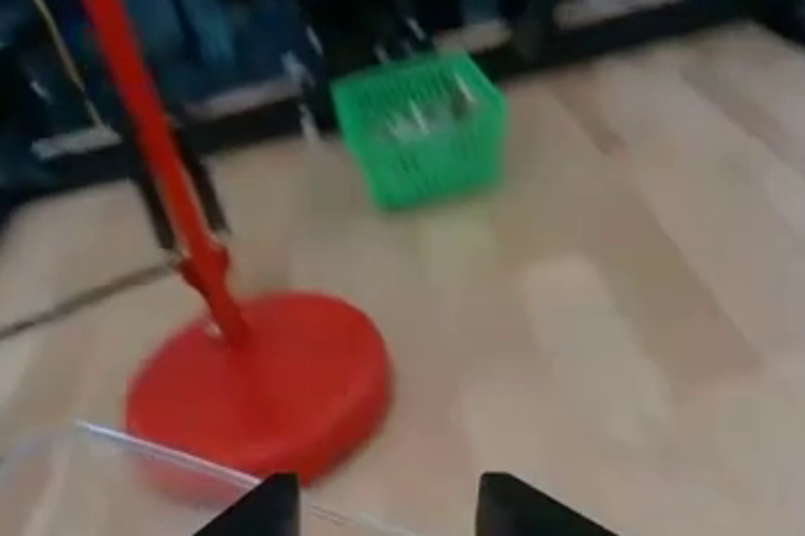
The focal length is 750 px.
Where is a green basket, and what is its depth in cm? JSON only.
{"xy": [426, 162], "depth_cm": 53.7}
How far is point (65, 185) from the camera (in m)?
0.773
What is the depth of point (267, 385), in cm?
39.0
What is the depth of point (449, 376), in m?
0.405
